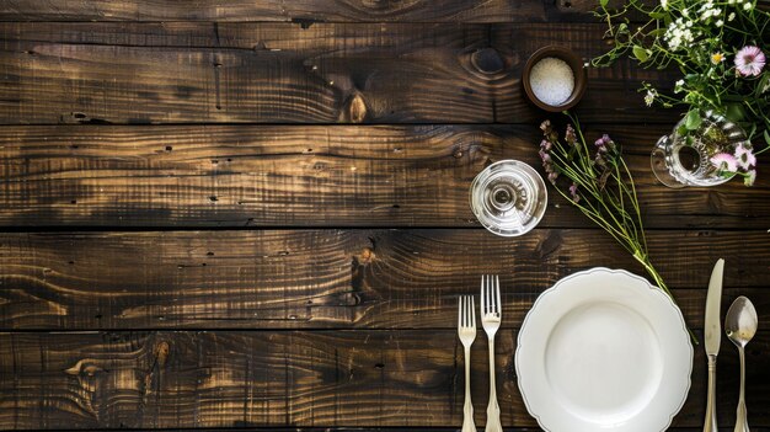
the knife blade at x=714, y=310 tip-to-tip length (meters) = 0.13
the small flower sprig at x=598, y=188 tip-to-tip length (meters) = 0.35
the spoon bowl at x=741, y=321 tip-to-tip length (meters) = 0.06
